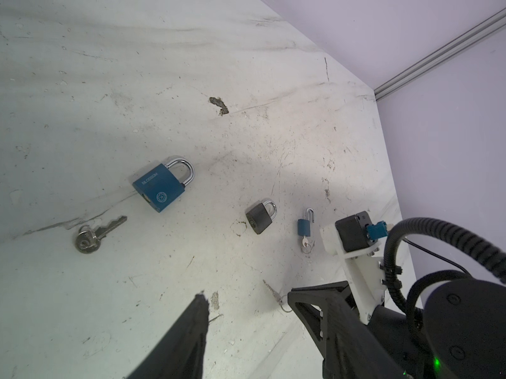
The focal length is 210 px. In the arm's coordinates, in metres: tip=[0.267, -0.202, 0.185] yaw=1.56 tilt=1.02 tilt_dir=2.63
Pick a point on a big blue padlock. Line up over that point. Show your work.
Big blue padlock: at (160, 187)
Spot straight below the gripper: (165, 293)
Error right in the image: about -0.026 m
Error up in the image: about 0.097 m
Image right, in the arm's axes = (cos(yaw), sin(yaw)) = (cos(1.56), sin(1.56)) = (0.011, 1.000)
Image up, in the arm's axes = (-sin(yaw), cos(yaw)) = (-1.000, 0.011)
Move = error right * image right + error up * image up = -0.026 * (0.011, 1.000) + 0.097 * (-1.000, 0.011) = (-0.097, -0.025) m
Goal = tip + move = (0.267, -0.202) + (-0.097, -0.025) = (0.170, -0.227) m
Length of the move = sqrt((-0.097)^2 + (-0.025)^2) = 0.100 m
Lined up before moving (within 0.02 m)? 0.100 >= 0.02, so no
